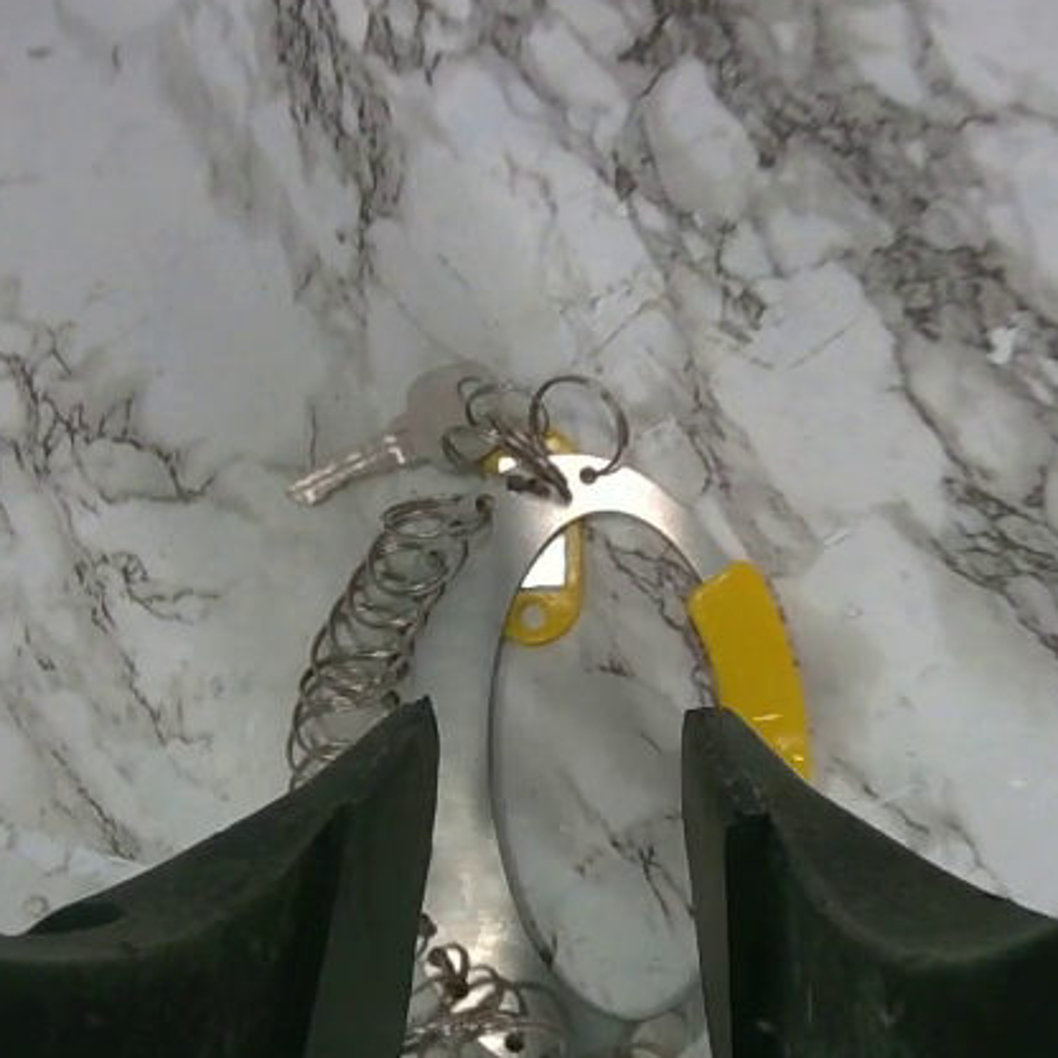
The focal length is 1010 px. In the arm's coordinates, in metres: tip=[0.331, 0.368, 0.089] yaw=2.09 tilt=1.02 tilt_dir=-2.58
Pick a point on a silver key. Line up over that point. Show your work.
Silver key: pixel (433, 405)
Where the gripper would land: (590, 727)
Offset right in the picture ≈ -0.034 m
Offset up in the picture ≈ 0.074 m
Picture right, in the arm's axes = (cos(yaw), sin(yaw)) = (cos(2.09), sin(2.09)) = (-0.496, 0.868)
Picture up, in the arm's axes = (-sin(yaw), cos(yaw)) = (-0.868, -0.496)
Move = offset right × picture right + offset up × picture up = -0.034 × (-0.496, 0.868) + 0.074 × (-0.868, -0.496) = (-0.047, -0.066) m
Target = tip + move = (0.331, 0.368) + (-0.047, -0.066) = (0.284, 0.302) m
Distance to move = √((-0.047)² + (-0.066)²) = 0.081 m
Already lined up (within 0.02 m)? 0.081 ≥ 0.02, so no
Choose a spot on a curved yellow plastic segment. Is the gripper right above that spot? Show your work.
Curved yellow plastic segment: pixel (738, 621)
Where the gripper would land: (590, 727)
Offset right in the picture ≈ 0.033 m
Offset up in the picture ≈ 0.022 m
Picture right, in the arm's axes = (cos(yaw), sin(yaw)) = (cos(2.09), sin(2.09)) = (-0.496, 0.868)
Picture up, in the arm's axes = (-sin(yaw), cos(yaw)) = (-0.868, -0.496)
Move = offset right × picture right + offset up × picture up = 0.033 × (-0.496, 0.868) + 0.022 × (-0.868, -0.496) = (-0.035, 0.018) m
Target = tip + move = (0.331, 0.368) + (-0.035, 0.018) = (0.296, 0.386) m
Distance to move = √((-0.035)² + 0.018²) = 0.039 m
Lined up (within 0.02 m)? 0.039 ≥ 0.02, so no
